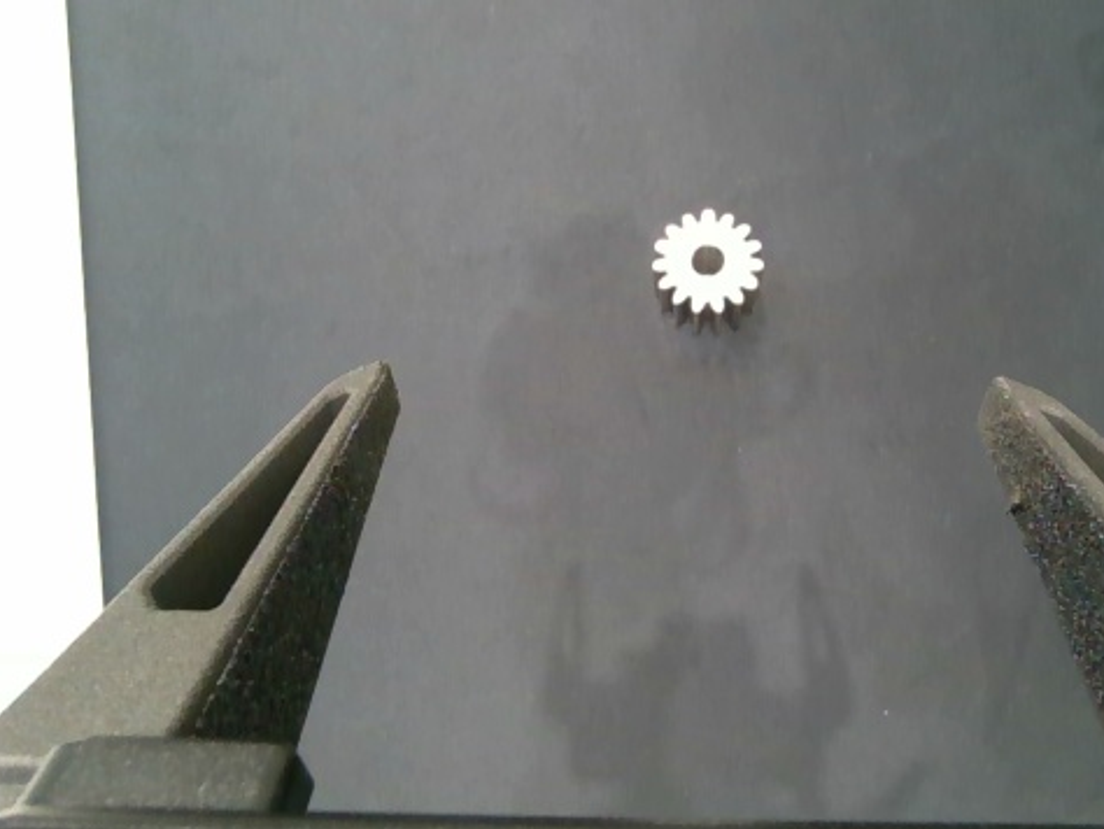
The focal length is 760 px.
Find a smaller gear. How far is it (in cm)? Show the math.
Location: (706, 266)
Edges: (708, 210), (708, 322)
Span in the image = 322 - 210 = 112 px
Actual span ≈ 5.2 cm
Distance = focal length * actual span / span in the image = 760 * 5.2 / 112 = 35.3 cm
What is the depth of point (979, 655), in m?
0.34
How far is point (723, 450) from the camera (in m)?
0.36
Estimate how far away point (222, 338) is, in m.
0.39
